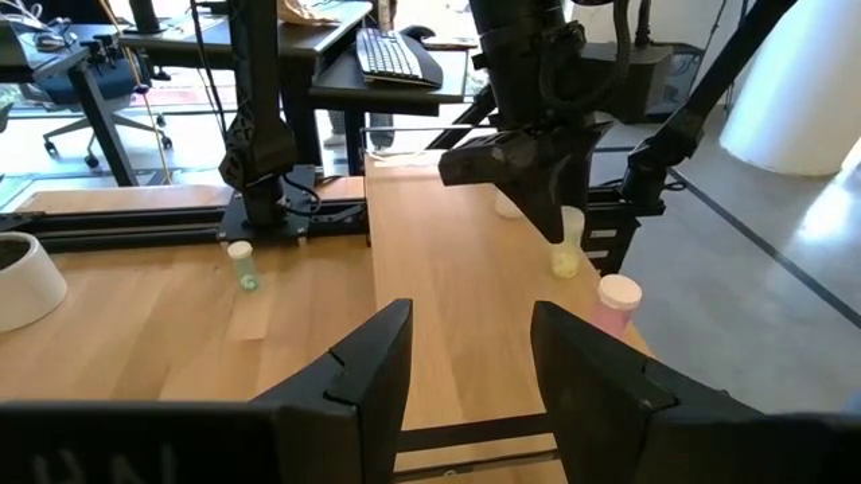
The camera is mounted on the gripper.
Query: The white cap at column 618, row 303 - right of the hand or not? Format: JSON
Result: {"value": true}
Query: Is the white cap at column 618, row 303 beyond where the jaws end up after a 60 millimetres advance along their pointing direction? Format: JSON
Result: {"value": true}
